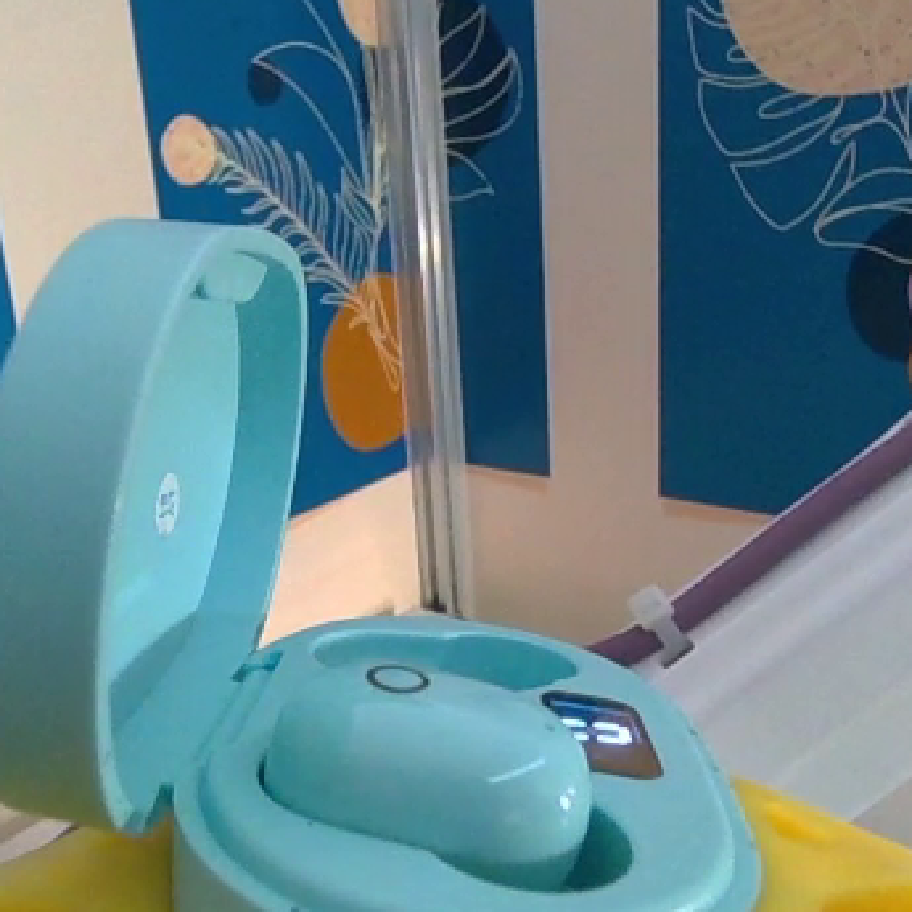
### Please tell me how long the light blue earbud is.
0.022 m

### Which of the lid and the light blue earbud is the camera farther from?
the lid

